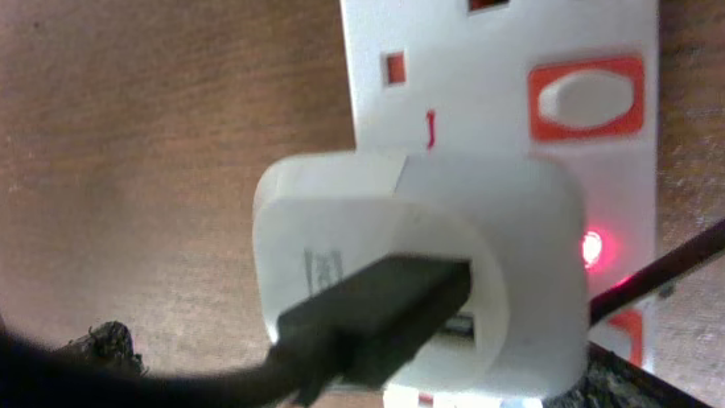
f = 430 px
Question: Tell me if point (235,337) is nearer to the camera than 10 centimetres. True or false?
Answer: false

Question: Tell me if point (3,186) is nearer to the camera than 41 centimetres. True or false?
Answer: true

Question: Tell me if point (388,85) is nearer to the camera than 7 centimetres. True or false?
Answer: false

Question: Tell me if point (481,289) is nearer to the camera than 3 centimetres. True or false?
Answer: false

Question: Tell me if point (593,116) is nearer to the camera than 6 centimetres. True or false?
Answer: false

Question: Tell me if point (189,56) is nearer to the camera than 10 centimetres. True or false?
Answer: false

